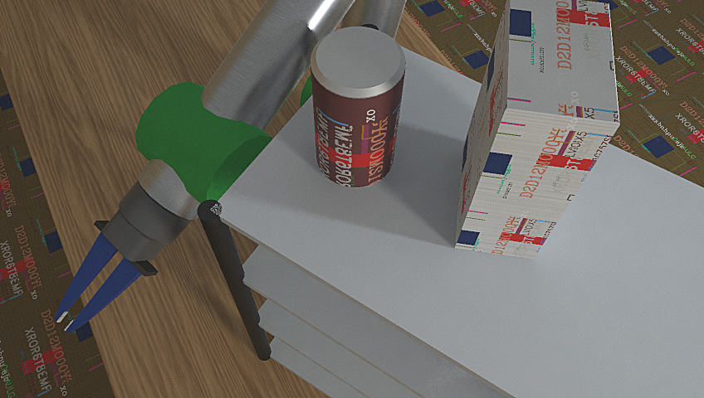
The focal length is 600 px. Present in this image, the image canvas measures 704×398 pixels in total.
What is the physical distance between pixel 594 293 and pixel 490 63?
192 millimetres

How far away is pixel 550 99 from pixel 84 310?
56.9 centimetres

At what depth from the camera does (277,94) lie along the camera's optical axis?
0.645 meters

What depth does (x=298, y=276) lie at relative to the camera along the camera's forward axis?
602 mm

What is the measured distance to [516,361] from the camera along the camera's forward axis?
42.9 cm

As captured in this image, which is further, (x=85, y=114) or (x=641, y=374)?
(x=85, y=114)

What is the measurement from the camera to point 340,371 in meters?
0.684

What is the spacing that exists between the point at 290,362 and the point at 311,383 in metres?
0.041

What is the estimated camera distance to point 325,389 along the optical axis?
802 millimetres

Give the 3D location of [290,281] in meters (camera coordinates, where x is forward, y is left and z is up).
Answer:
(0.599, 0.061, -0.082)

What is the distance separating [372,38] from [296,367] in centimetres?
53.0

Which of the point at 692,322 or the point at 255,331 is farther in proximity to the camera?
the point at 255,331

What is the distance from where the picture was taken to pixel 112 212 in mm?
945

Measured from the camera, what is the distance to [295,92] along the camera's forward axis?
1076 millimetres

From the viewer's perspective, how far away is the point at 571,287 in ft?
1.504

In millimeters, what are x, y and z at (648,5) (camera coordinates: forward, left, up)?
(2278, -1123, 734)

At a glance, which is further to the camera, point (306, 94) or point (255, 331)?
point (306, 94)

